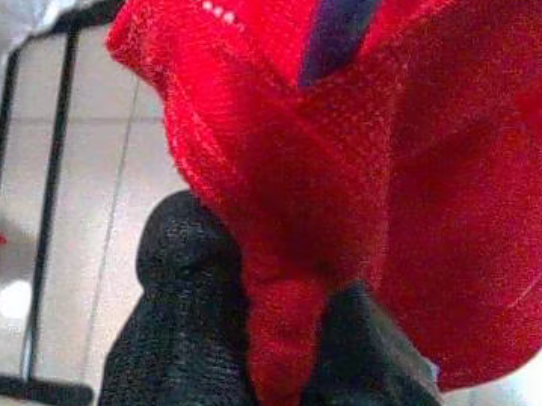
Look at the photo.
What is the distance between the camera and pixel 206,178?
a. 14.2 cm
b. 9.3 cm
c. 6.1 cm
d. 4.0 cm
c. 6.1 cm
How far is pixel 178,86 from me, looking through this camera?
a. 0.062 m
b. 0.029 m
a. 0.062 m
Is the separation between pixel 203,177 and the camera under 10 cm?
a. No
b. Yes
b. Yes
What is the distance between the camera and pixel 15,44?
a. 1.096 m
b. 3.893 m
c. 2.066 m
a. 1.096 m
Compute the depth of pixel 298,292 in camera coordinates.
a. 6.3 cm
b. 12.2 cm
a. 6.3 cm
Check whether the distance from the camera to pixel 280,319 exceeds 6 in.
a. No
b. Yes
a. No
